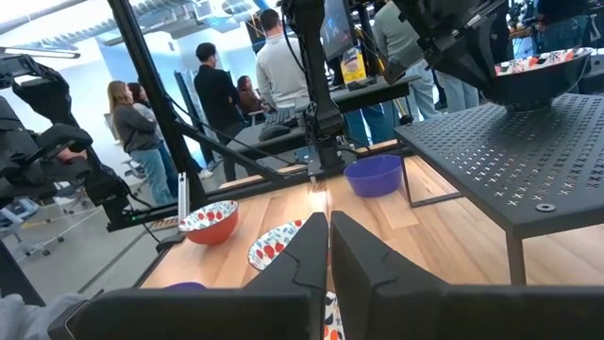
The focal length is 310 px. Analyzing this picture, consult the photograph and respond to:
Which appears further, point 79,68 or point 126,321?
point 79,68

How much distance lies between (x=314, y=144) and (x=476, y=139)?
1.478ft

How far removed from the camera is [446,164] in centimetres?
29.4

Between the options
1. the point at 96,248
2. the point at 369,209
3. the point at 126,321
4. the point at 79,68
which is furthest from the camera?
the point at 79,68

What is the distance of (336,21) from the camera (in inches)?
45.43

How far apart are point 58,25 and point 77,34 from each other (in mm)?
199

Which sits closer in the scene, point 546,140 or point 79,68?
point 546,140

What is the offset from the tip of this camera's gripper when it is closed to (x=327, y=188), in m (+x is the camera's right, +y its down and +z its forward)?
(0.050, 0.019, 0.584)

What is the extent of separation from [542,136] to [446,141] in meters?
0.09

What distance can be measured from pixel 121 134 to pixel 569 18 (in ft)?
13.70

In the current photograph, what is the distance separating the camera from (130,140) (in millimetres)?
2829

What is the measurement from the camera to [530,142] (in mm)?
289

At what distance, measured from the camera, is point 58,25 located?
11.808 feet

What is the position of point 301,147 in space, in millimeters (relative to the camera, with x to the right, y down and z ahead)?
(5, -87, 1128)

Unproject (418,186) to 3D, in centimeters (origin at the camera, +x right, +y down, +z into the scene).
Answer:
(22.1, 2.8, 57.4)

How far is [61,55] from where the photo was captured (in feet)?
12.05

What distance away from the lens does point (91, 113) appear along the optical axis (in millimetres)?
3839

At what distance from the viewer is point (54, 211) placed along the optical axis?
14.127ft

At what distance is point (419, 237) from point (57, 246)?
4.43 meters

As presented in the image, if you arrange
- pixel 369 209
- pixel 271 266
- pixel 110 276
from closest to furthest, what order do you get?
pixel 271 266, pixel 369 209, pixel 110 276

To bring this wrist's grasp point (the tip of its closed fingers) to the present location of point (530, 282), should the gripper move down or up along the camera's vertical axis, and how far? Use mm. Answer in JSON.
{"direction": "down", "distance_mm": 93}

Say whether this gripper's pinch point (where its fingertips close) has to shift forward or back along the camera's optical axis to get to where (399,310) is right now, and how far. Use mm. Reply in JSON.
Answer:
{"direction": "back", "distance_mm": 58}

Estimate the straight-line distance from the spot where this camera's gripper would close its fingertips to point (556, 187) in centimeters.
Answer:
18.9

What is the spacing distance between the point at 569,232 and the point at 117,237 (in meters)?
3.79

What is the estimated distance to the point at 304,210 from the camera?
61.8 cm

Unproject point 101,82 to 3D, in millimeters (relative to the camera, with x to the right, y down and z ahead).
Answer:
(-2501, -1119, 3838)

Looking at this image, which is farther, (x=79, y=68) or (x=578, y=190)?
(x=79, y=68)
